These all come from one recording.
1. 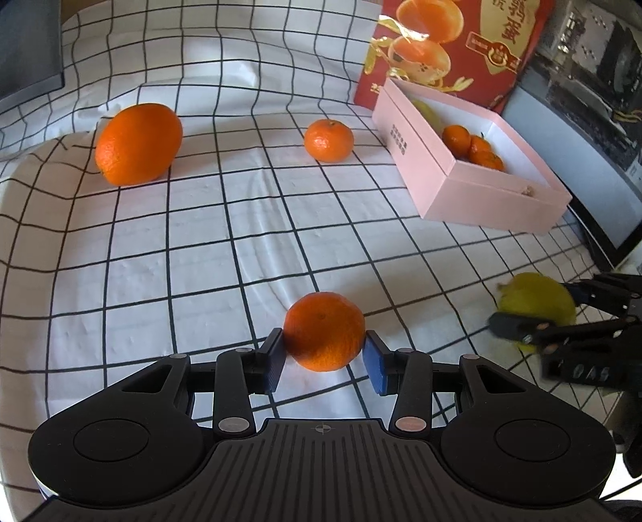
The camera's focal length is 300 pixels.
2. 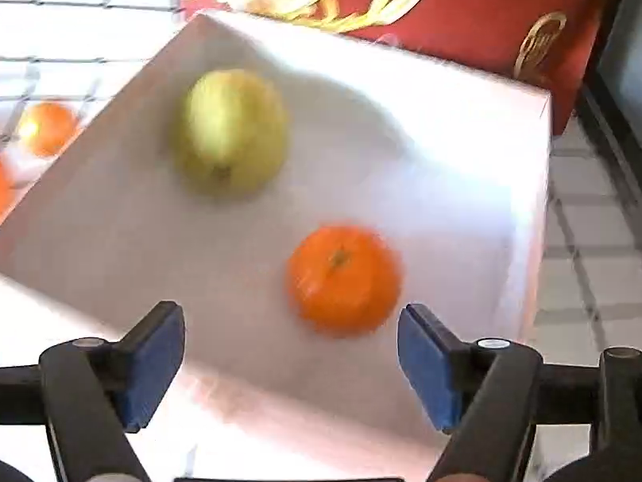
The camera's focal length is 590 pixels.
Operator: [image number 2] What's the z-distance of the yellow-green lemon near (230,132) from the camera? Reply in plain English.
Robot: It's 27.6 cm away.
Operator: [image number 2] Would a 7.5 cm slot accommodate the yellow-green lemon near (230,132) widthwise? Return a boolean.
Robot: True
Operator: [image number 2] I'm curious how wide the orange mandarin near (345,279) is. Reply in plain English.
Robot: The orange mandarin near (345,279): about 4.9 cm.
